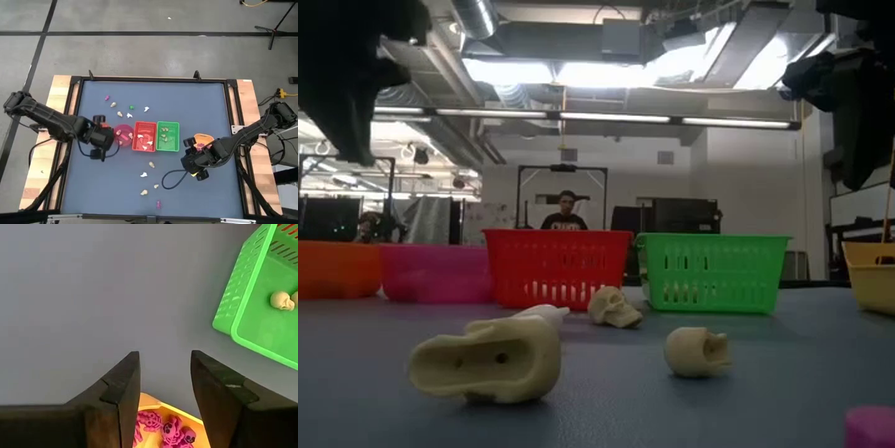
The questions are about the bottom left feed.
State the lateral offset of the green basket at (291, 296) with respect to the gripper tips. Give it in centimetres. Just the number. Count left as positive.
-13.8
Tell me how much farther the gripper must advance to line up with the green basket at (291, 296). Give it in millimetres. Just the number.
117
